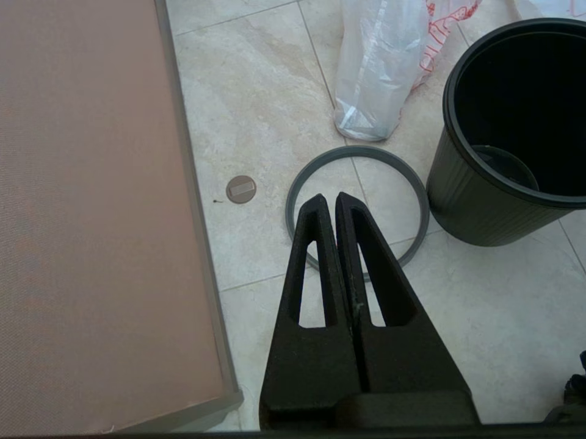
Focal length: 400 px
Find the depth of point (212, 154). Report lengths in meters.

0.859 m

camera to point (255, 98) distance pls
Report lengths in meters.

0.911 m

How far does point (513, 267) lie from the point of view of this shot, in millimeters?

717 mm

